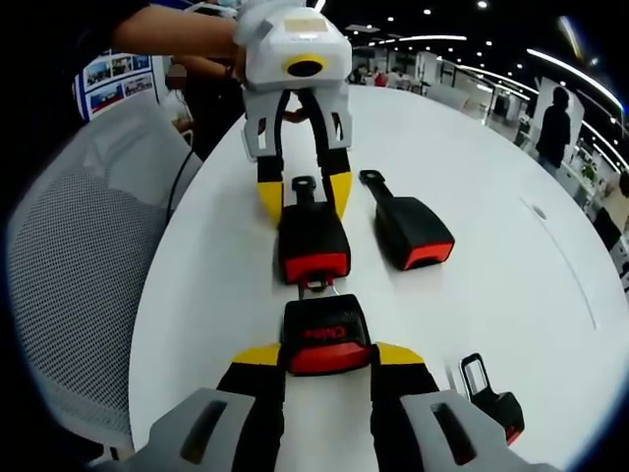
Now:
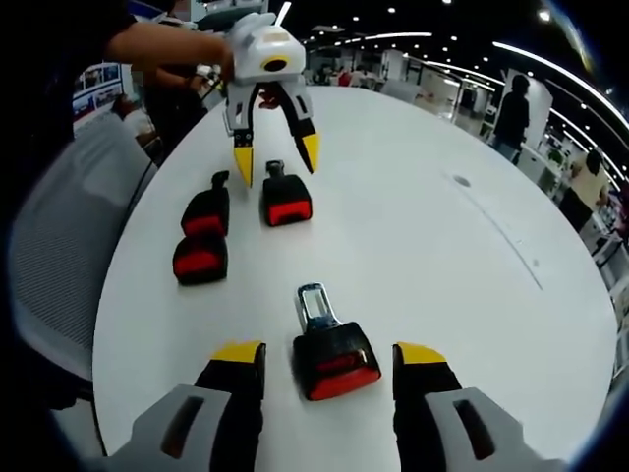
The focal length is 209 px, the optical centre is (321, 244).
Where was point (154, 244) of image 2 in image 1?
[222, 281]
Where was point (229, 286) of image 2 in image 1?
hidden
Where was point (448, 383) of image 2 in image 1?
on the gripper
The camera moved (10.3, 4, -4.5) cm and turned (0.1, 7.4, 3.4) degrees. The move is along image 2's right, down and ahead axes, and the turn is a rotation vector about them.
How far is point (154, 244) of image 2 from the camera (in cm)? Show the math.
Same point in image 1: (222, 281)
Lens distortion: too large to triangulate
Depth by eye ≈ 20.1 cm
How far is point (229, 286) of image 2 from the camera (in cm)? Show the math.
Same point in image 1: hidden, so can't triangulate
Depth by eye ≈ 17.4 cm
